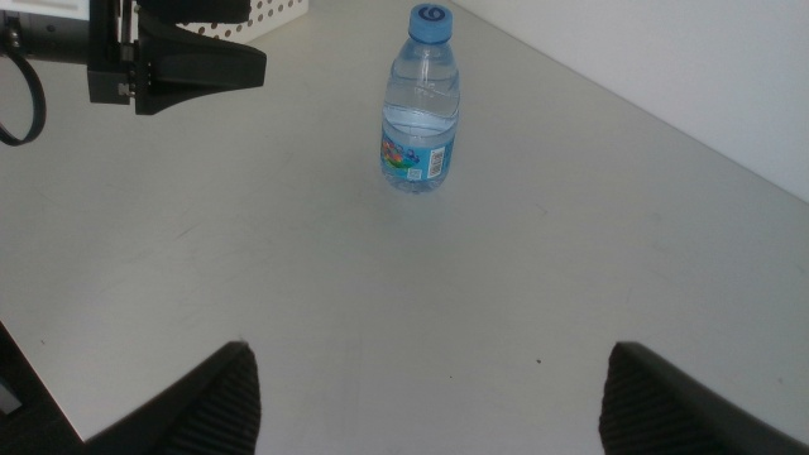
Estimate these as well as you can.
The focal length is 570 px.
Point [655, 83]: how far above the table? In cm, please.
3.7
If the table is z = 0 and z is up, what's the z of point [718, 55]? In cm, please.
9.4
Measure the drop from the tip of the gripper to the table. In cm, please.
27.3
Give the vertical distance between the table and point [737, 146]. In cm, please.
1.7
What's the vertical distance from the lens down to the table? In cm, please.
38.4
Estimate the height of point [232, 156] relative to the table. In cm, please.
0.0
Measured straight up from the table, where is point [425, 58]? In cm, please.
14.0
